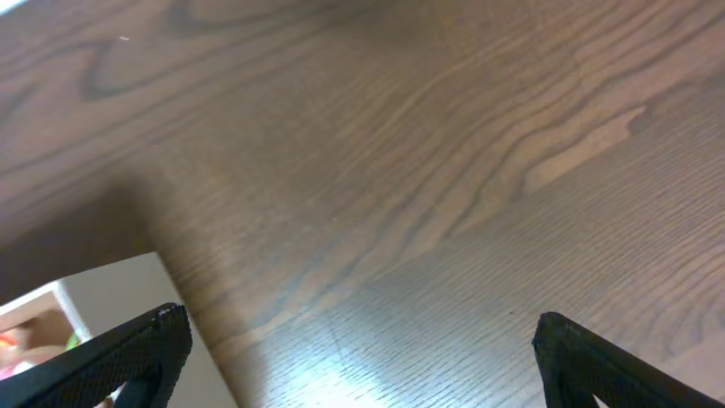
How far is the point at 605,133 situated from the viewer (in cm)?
30.3

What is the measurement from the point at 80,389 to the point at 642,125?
0.384 metres

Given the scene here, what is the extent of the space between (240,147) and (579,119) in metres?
0.284

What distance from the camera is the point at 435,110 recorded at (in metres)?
0.306

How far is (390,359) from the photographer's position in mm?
310

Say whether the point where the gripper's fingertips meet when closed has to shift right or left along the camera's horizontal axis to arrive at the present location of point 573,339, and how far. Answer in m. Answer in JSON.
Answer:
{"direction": "right", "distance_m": 0.046}

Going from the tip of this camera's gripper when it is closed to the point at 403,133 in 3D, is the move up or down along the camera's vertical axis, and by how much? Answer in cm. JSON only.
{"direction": "up", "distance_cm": 9.2}

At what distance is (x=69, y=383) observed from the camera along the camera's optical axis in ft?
0.202

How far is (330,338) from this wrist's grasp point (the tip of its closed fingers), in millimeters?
231

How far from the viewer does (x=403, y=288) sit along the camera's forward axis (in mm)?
309

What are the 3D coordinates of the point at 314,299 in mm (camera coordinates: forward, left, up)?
(310, 38, -82)

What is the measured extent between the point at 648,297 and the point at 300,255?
29.4cm

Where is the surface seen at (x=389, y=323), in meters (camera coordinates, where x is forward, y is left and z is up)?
(0.309, -0.025, -0.102)

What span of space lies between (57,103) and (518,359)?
0.447 meters

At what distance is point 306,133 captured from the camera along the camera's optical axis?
0.307m

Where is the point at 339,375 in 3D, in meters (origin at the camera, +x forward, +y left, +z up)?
(0.311, 0.017, -0.147)

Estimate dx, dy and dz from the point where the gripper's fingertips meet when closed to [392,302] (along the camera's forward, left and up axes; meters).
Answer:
(0.214, -0.028, -0.049)

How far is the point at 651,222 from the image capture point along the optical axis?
30.4cm

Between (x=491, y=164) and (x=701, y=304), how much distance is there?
0.211m

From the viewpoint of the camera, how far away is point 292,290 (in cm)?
31.0

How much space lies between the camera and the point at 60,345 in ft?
1.008

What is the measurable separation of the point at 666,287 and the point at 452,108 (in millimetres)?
234
